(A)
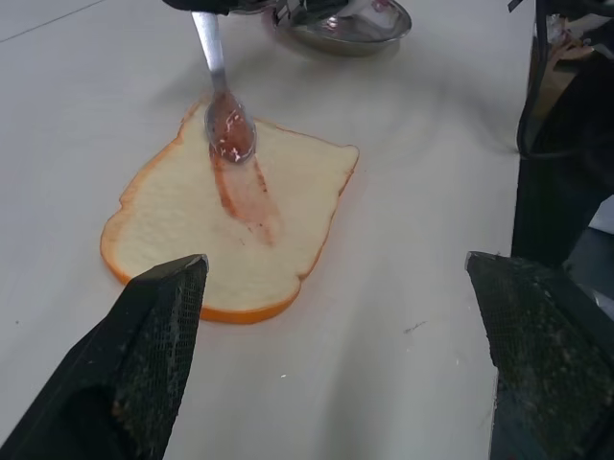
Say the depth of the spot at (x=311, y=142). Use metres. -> 0.27 m
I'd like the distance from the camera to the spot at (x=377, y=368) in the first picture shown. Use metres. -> 0.19 m
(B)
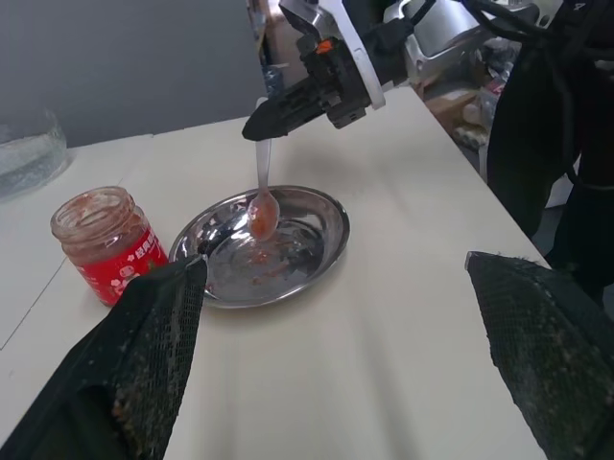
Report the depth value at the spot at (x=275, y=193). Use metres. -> 0.34 m
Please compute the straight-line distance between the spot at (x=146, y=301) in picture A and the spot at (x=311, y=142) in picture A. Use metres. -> 0.22 m
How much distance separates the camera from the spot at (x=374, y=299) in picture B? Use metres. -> 0.25 m
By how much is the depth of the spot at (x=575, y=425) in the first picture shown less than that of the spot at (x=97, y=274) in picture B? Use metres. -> 0.20 m
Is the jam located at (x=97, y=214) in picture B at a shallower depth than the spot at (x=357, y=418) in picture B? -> no
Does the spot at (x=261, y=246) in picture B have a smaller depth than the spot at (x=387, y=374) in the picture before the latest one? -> no
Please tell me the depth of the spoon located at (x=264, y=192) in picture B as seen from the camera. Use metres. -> 0.33 m
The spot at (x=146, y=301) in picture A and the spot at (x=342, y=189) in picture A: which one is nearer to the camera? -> the spot at (x=146, y=301) in picture A
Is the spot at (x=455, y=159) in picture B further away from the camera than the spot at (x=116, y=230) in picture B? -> yes
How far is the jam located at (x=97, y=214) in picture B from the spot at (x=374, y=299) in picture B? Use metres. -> 0.20 m
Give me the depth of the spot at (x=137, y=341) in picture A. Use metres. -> 0.06 m
